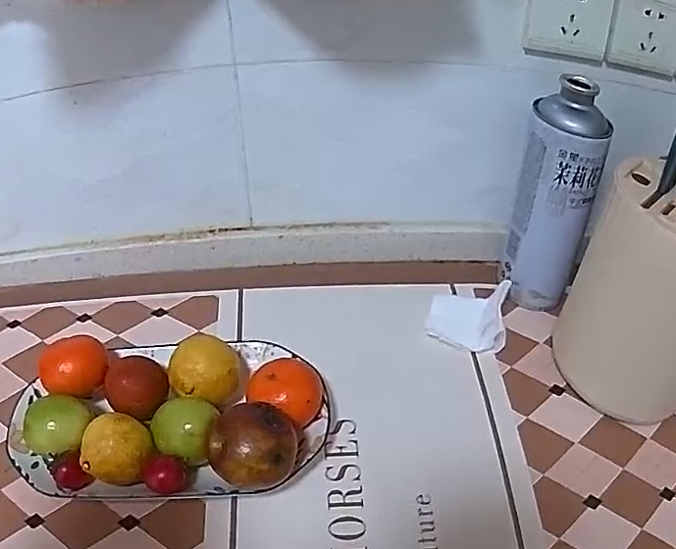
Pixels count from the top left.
Can you see a white patterned plate?
Yes
Camera-to-crumpled tissue range in centimeters?
60.7
From the camera, how far is the dark red fruit at (136, 385) in centimeters?
47.4
